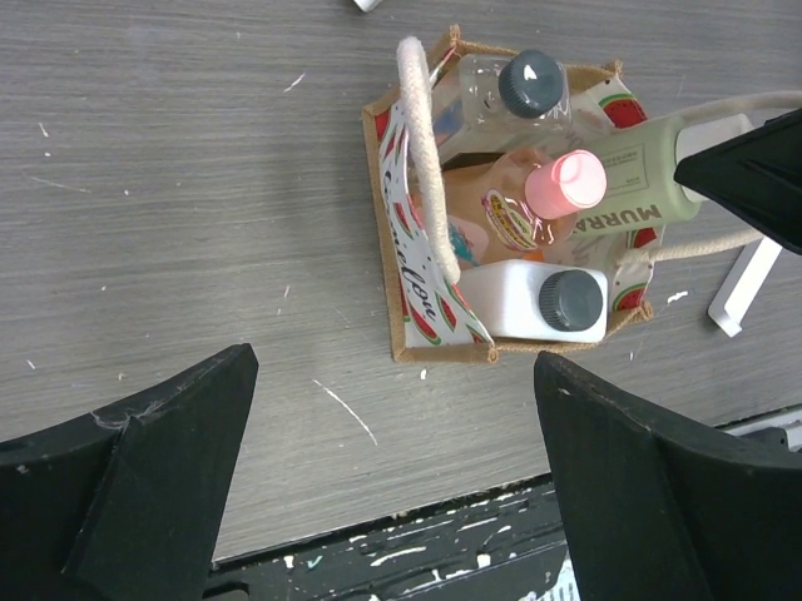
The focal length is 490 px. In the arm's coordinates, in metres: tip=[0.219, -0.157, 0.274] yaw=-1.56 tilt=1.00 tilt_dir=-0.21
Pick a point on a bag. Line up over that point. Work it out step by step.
Bag: at (435, 326)
Going straight down, the gripper lands at: (290, 347)
Error right in the picture ≈ 0.088 m
Error up in the picture ≈ 0.017 m
Picture right, in the arm's axes = (cos(yaw), sin(yaw)) = (cos(-1.56), sin(-1.56)) = (0.011, -1.000)
Picture up, in the arm's axes = (-sin(yaw), cos(yaw)) = (1.000, 0.011)
Move = error right · picture right + error up · picture up = 0.088 · (0.011, -1.000) + 0.017 · (1.000, 0.011) = (0.018, -0.088) m
Target = tip + move = (0.219, -0.157) + (0.018, -0.088) = (0.237, -0.245) m
Length of the move = √(0.018² + (-0.088)²) = 0.090 m
Lined up before the move (within 0.02 m)? 0.090 ≥ 0.02, so no
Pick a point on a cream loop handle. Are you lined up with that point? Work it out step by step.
Cream loop handle: at (414, 71)
Going straight down, the gripper lands at: (290, 347)
Error right in the picture ≈ 0.012 m
Error up in the picture ≈ 0.102 m
Picture right, in the arm's axes = (cos(yaw), sin(yaw)) = (cos(-1.56), sin(-1.56)) = (0.011, -1.000)
Picture up, in the arm's axes = (-sin(yaw), cos(yaw)) = (1.000, 0.011)
Move = error right · picture right + error up · picture up = 0.012 · (0.011, -1.000) + 0.102 · (1.000, 0.011) = (0.102, -0.011) m
Target = tip + move = (0.219, -0.157) + (0.102, -0.011) = (0.321, -0.168) m
Length of the move = √(0.102² + (-0.011)²) = 0.103 m
Lined up (within 0.02 m)? 0.103 ≥ 0.02, so no
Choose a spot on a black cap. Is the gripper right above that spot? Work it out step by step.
Black cap: at (572, 301)
Going straight down, the gripper lands at: (290, 347)
Error right in the picture ≈ 0.130 m
Error up in the picture ≈ 0.029 m
Picture right, in the arm's axes = (cos(yaw), sin(yaw)) = (cos(-1.56), sin(-1.56)) = (0.011, -1.000)
Picture up, in the arm's axes = (-sin(yaw), cos(yaw)) = (1.000, 0.011)
Move = error right · picture right + error up · picture up = 0.130 · (0.011, -1.000) + 0.029 · (1.000, 0.011) = (0.030, -0.130) m
Target = tip + move = (0.219, -0.157) + (0.030, -0.130) = (0.249, -0.287) m
Length of the move = √(0.030² + (-0.130)²) = 0.133 m
Lined up (within 0.02 m)? 0.133 ≥ 0.02, so no
